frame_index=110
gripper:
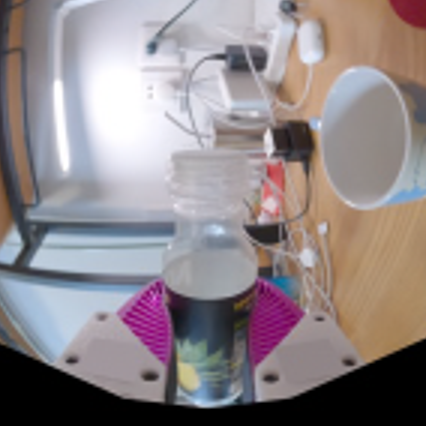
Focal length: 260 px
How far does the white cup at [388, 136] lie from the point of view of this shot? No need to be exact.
The z-distance from the camera to the white cup at [388, 136] is 6 inches.
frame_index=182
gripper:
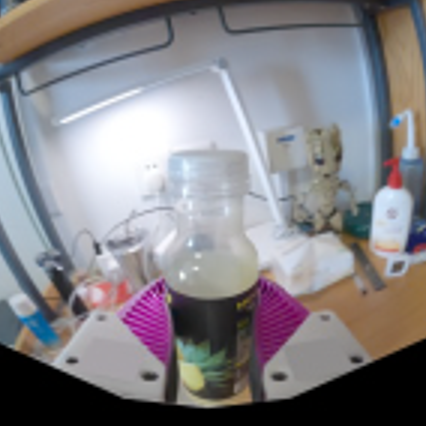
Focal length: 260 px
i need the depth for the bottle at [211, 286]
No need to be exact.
Judging by eye, the bottle at [211, 286] is 4 inches from the camera.
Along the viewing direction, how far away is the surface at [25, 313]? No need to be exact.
The depth at the surface at [25, 313] is 13 inches.
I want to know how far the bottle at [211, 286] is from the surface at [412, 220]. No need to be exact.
The actual distance between the bottle at [211, 286] and the surface at [412, 220] is close to 21 inches.
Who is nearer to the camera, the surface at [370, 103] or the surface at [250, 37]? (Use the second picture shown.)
From the camera's viewpoint, the closer of the surface at [370, 103] and the surface at [250, 37] is the surface at [250, 37].
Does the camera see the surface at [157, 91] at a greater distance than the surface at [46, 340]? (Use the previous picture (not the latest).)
nope
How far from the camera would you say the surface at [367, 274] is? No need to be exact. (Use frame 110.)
The surface at [367, 274] lies at roughly 9 inches from the camera.
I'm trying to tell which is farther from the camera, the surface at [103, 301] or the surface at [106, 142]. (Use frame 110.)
Of the surface at [103, 301] and the surface at [106, 142], the more distant from the viewpoint is the surface at [103, 301].
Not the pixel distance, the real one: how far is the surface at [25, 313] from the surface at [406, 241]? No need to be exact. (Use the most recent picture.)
The distance of the surface at [25, 313] from the surface at [406, 241] is about 27 inches.
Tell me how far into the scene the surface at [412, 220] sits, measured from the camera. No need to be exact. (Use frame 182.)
Along the camera's viewing axis, the surface at [412, 220] is 17 inches out.
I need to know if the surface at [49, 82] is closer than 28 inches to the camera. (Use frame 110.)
yep
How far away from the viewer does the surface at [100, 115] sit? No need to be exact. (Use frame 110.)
Relative to the camera, the surface at [100, 115] sits at a depth of 18 inches.
